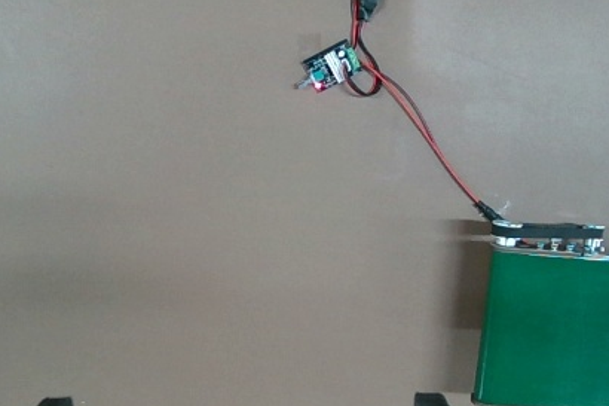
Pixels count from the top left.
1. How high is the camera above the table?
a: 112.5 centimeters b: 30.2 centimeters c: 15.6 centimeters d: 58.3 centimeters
d: 58.3 centimeters
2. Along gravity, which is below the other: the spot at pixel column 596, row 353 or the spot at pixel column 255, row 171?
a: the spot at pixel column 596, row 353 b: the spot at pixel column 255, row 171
b: the spot at pixel column 255, row 171
